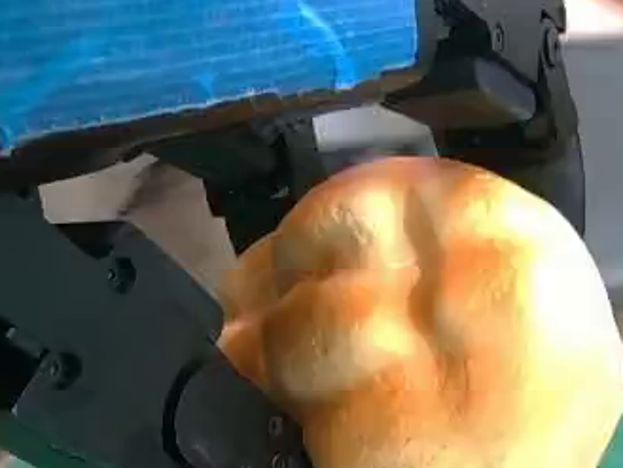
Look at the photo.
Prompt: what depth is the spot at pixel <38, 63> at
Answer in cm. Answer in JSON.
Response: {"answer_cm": 6}

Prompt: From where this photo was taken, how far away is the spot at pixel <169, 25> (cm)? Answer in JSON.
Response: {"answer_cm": 7}

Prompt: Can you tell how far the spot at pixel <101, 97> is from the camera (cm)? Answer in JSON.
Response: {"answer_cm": 6}

